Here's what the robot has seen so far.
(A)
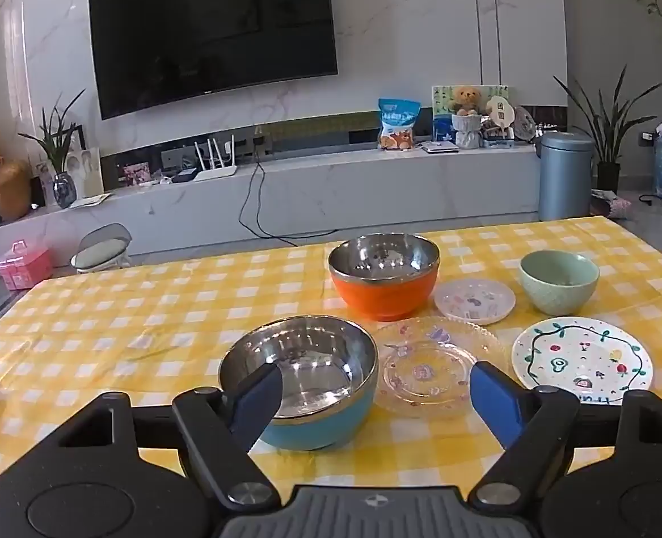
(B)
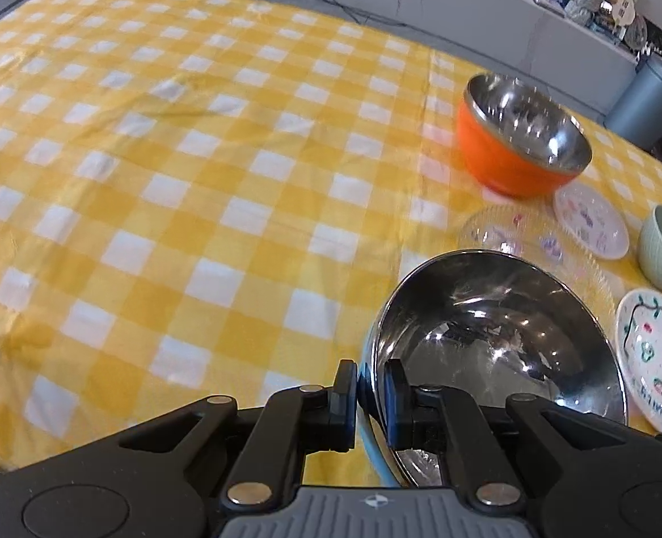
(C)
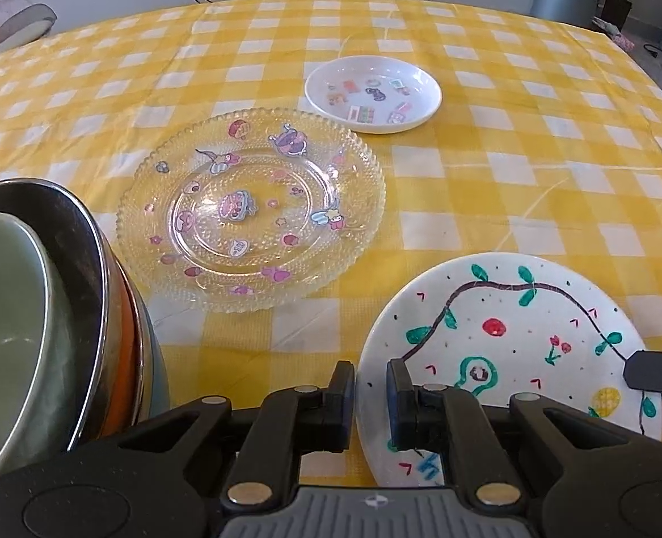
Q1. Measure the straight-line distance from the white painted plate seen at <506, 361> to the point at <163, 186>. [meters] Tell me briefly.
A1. They're about 0.21 m apart.

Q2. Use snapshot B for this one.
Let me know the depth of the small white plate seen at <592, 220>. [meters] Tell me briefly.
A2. Roughly 0.36 m.

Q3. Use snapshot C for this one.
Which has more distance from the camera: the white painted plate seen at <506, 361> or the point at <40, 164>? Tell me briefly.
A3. The point at <40, 164> is deeper.

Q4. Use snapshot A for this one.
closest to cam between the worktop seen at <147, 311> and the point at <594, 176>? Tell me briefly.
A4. The worktop seen at <147, 311> is closer to the camera.

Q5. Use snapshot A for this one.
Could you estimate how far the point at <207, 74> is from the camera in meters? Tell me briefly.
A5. The depth is 1.72 m.

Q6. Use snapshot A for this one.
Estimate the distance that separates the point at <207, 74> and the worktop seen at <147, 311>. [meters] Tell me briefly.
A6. roughly 1.52 m

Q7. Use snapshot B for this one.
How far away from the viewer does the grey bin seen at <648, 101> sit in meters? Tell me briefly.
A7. Somewhere near 1.17 m.

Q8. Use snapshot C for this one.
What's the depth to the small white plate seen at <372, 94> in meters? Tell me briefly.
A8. Roughly 0.29 m from the viewpoint.

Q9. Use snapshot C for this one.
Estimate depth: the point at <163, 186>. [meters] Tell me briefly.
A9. About 0.23 m.

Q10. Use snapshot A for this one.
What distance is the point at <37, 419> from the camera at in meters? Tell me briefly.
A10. The point at <37, 419> sits about 0.37 m away.

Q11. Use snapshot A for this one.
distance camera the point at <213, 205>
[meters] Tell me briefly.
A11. Close to 1.80 m.

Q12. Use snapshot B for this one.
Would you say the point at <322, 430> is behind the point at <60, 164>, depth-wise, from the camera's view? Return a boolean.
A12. False

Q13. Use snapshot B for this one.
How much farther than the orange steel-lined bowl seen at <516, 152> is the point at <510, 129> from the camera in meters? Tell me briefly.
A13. By about 0.06 m.

